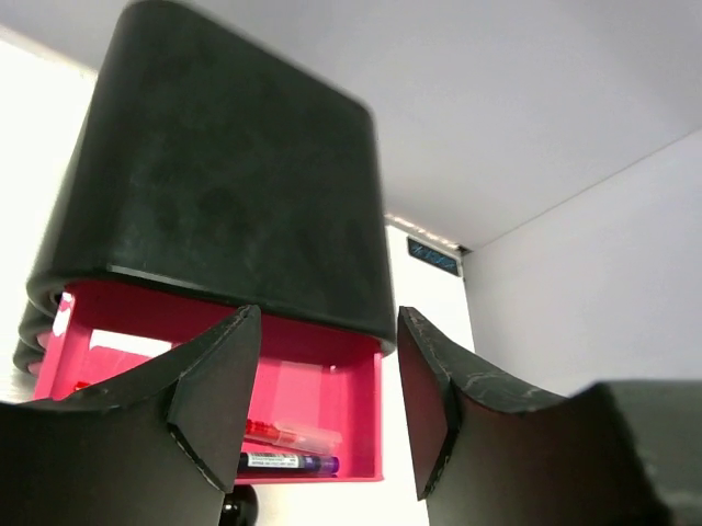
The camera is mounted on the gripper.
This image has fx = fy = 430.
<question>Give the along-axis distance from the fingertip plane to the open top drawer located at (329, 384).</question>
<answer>3.2 cm.</answer>
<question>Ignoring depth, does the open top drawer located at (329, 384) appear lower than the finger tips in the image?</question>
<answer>Yes.</answer>
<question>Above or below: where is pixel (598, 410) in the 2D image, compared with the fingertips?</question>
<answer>Below.</answer>
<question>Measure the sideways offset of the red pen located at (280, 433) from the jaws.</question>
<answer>Left: 2.8 cm.</answer>
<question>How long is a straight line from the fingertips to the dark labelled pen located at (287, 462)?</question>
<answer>10.5 cm.</answer>
